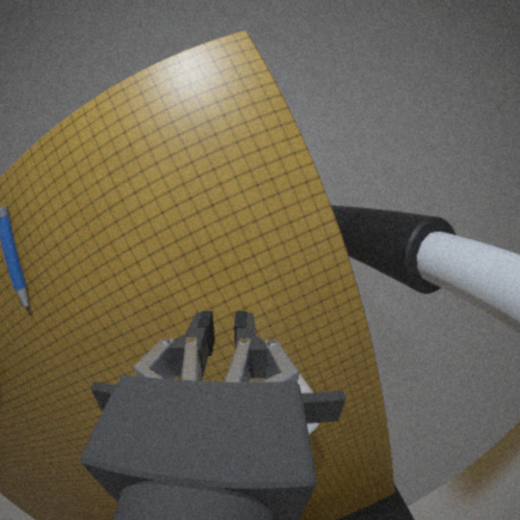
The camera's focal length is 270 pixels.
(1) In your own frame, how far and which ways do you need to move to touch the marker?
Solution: 0.239 m to the left, 0.049 m up, 0.043 m forward.
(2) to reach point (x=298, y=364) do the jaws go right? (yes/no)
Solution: Yes.
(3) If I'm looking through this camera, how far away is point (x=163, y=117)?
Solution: About 0.199 m.
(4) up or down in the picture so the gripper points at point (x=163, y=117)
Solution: Up.
